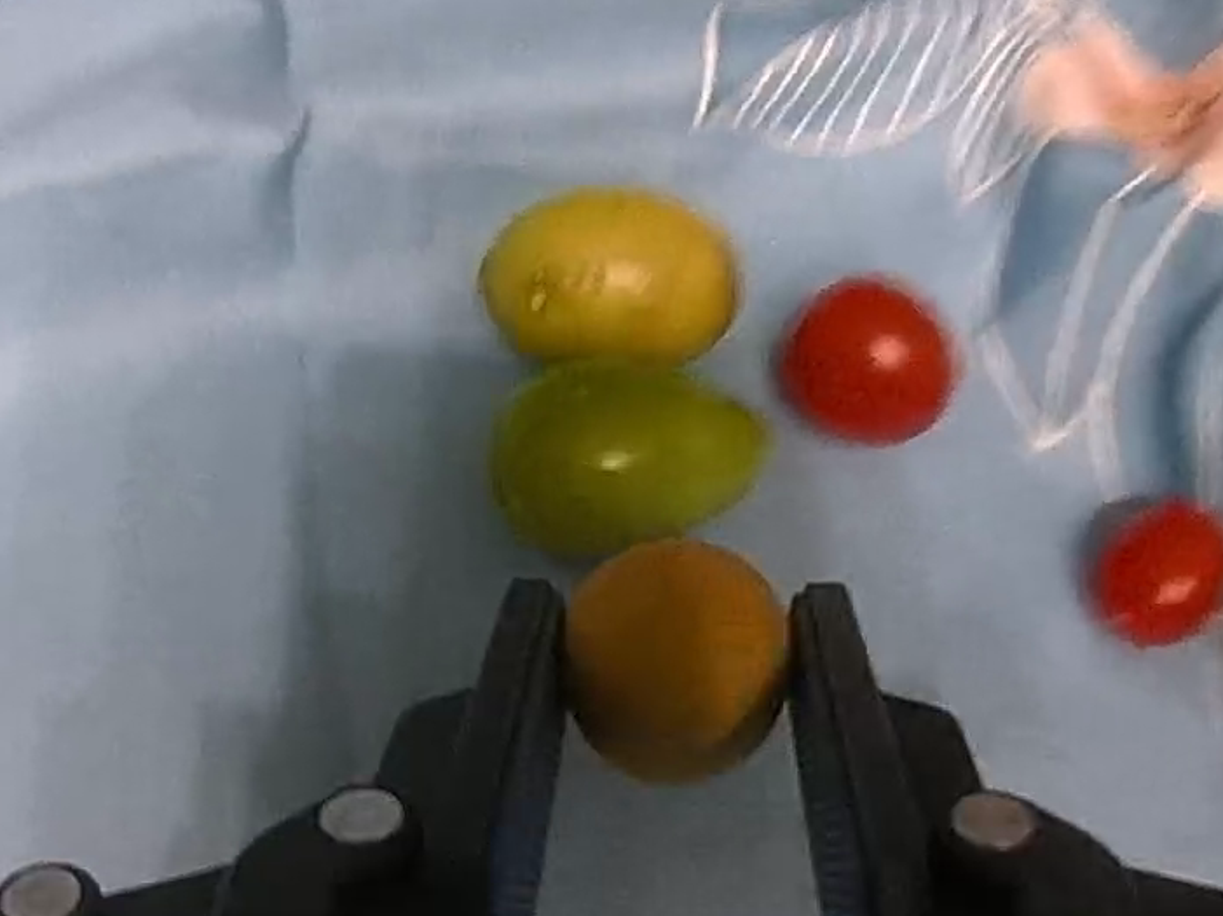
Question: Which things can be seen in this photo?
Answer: There is a yellow oval fruit-like object, a green one with a pointed end, a round orange one, two round red ones, a black gripper and a light blue cloth with a white and peach pattern.

Question: At what distance from the camera does the yellow lemon at column 606, row 271 appear (centimetres)? Reply in plain English.
Answer: About 18.4 centimetres.

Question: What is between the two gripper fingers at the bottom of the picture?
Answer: It is a round orange object that looks like a small fruit.

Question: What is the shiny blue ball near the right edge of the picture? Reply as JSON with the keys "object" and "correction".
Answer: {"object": "a shiny round red object, like a cherry tomato", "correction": "It is red, not blue."}

Question: Tell me if the orange fruit at column 672, row 663 would slide into a 6 centimetres opening without touching the sides.
Answer: yes

